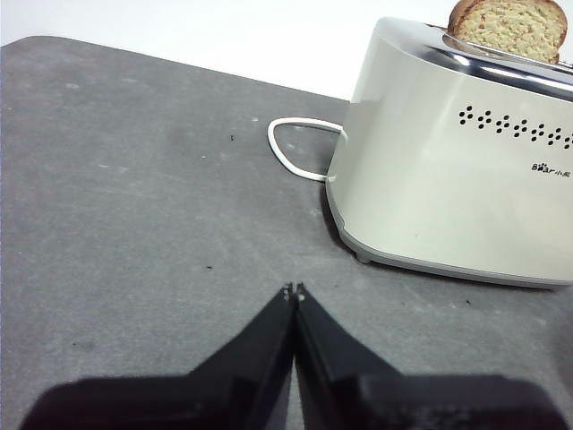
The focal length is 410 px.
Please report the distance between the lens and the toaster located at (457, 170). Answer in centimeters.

29.7 cm

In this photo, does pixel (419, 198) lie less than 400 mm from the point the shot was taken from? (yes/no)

yes

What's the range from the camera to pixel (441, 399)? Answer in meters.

0.053 m

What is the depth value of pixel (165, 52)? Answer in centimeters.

71.9 cm

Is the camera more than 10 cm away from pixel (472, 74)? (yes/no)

yes

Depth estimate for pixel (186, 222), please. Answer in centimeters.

35.3 cm

